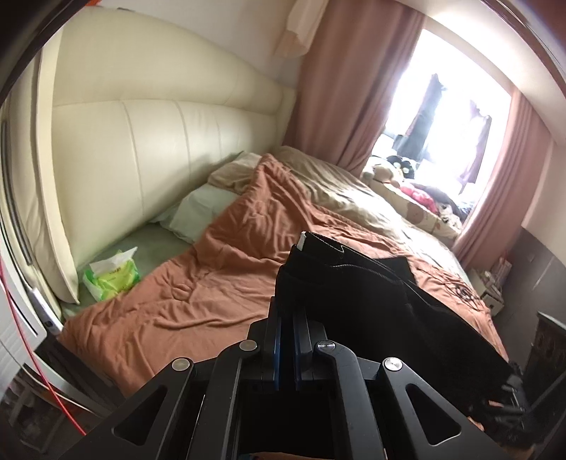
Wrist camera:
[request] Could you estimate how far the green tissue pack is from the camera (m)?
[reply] Close to 0.369 m.
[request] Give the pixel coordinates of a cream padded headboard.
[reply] 142,142
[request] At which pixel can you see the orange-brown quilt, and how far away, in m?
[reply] 219,276, 0.541 m
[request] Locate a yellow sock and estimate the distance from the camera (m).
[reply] I can't answer that: there isn't a yellow sock in the photo.
